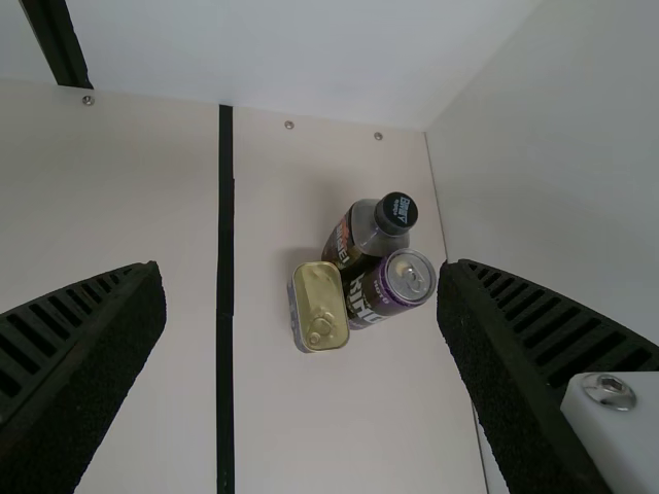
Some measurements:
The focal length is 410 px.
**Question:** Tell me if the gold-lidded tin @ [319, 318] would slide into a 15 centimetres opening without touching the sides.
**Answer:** yes

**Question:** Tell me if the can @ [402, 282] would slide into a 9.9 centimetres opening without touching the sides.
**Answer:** yes

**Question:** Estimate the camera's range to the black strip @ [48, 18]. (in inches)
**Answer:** 16.2 inches

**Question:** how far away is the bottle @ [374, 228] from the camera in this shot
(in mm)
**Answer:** 404 millimetres

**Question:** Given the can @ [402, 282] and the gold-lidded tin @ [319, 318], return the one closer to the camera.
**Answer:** the can

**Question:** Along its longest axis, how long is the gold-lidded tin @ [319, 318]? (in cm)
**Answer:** 9.8 centimetres

